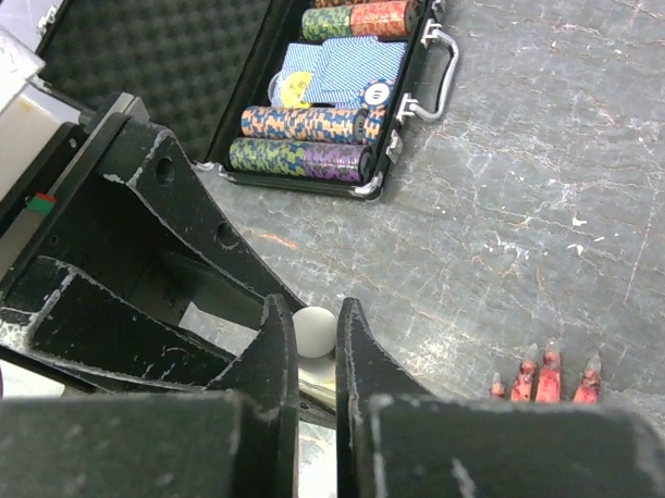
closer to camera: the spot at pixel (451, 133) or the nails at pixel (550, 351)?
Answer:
the nails at pixel (550, 351)
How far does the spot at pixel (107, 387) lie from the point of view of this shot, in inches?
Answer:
5.6 in
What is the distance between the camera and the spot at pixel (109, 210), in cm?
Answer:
13.2 cm
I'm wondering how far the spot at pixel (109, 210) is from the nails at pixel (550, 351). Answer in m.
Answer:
0.353 m
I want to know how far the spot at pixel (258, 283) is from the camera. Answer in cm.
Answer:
16.2 cm
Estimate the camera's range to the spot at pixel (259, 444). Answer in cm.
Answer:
4.1 cm
